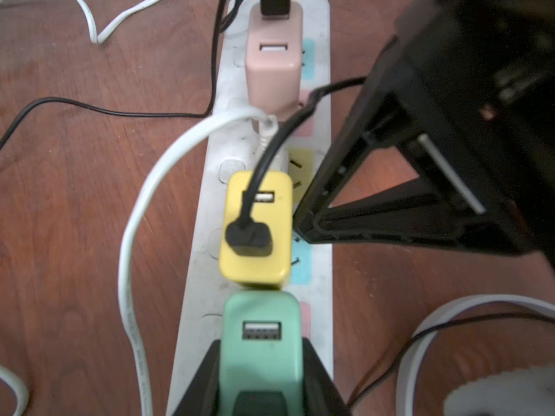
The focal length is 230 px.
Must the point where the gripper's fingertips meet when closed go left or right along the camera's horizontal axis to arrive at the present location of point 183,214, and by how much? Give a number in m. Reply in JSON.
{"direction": "left", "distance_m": 0.060}

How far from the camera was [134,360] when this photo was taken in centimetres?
13.2

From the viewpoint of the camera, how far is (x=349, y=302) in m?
0.144

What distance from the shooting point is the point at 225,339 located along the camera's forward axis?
0.235 feet

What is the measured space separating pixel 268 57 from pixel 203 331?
125mm

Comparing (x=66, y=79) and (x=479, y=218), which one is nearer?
(x=479, y=218)

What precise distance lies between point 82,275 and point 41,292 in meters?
0.028

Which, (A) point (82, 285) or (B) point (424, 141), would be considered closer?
(B) point (424, 141)

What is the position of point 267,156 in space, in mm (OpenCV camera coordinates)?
(-3, -14, 65)

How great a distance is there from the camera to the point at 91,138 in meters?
0.174

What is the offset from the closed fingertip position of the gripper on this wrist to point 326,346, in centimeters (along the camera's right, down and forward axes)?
(3.0, 1.4, 2.4)

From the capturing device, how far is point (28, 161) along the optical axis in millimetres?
168

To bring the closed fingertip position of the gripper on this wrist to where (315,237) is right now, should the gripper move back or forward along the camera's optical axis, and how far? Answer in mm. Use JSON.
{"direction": "forward", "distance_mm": 28}

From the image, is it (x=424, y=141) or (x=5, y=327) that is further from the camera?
(x=5, y=327)

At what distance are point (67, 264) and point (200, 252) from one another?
0.315ft

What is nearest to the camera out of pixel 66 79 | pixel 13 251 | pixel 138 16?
pixel 13 251

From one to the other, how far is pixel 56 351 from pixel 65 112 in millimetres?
168

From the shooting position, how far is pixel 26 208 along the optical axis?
158mm

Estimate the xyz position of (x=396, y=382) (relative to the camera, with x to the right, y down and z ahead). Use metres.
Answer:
(0.066, 0.092, 0.133)

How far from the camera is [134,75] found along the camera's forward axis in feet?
0.629

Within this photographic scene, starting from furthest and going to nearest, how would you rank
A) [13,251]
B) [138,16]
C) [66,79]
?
[138,16] > [66,79] > [13,251]

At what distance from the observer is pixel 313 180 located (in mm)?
97

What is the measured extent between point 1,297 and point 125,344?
3.65 inches

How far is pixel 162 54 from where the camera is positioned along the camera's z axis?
19.8 centimetres

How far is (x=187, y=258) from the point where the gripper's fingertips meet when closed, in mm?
80

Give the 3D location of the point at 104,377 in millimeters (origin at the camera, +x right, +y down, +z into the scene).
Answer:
(-102, 94, 130)

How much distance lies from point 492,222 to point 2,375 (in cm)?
24.1
